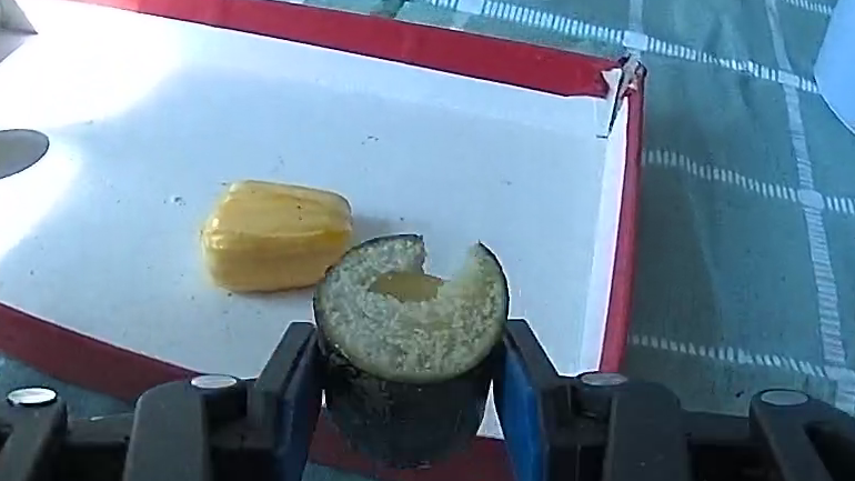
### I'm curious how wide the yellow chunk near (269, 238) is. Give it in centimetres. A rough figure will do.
5 cm

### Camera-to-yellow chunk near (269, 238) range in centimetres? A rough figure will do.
25 cm

